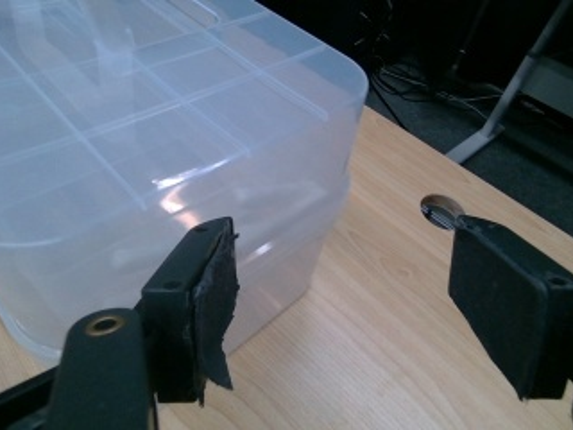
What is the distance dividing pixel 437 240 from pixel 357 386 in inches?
6.48

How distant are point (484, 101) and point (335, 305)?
1804mm

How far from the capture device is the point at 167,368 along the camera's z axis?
0.235 ft

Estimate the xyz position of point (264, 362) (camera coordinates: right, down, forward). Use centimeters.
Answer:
(-1.5, 10.4, 27.4)

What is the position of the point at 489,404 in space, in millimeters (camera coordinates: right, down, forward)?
(146, 136, 269)

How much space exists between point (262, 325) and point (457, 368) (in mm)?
150

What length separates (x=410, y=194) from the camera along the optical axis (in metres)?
0.405

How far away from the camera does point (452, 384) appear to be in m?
0.276

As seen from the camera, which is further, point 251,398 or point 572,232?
point 572,232

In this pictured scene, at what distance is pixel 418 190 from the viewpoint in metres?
0.409

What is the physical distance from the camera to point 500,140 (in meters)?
1.622

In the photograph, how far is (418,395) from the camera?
26.9 centimetres

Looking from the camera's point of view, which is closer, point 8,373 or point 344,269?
point 8,373

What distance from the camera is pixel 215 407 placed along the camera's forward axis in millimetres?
252

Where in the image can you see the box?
(110, 153)

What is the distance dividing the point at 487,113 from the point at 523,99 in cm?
17.4

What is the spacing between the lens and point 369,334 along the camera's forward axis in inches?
11.62

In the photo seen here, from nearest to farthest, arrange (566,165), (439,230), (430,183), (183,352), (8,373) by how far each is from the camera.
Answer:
(183,352)
(8,373)
(439,230)
(430,183)
(566,165)
